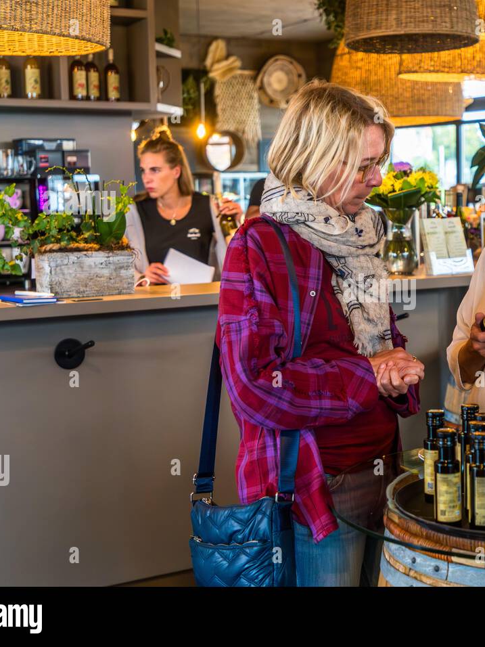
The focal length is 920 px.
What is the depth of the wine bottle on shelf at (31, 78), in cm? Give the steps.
Opposite edges: (31, 57), (33, 99)
Actual size ≈ 24.7 cm
Apparent size = √((33 - 31)² + (99 - 57)²) = 42 px
Depth = focal length × actual size / apparent size = 920 × 24.7 / 42 = 541.0 cm
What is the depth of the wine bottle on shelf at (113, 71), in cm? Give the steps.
Opposite edges: (110, 47), (114, 101)
Actual size ≈ 34.0 cm
Apparent size = √((114 - 110)² + (101 - 47)²) = 54 px
Depth = focal length × actual size / apparent size = 920 × 34.0 / 54 = 579.3 cm
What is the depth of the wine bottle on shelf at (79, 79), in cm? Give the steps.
Opposite edges: (77, 58), (79, 100)
Actual size ≈ 25.6 cm
Apparent size = √((79 - 77)² + (100 - 58)²) = 42 px
Depth = focal length × actual size / apparent size = 920 × 25.6 / 42 = 560.8 cm
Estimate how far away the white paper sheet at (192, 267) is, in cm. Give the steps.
Opposite edges: (165, 259), (212, 281)
Actual size ≈ 22.0 cm
Apparent size = √((212 - 165)² + (281 - 259)²) = 52 px
Depth = focal length × actual size / apparent size = 920 × 22.0 / 52 = 389.2 cm
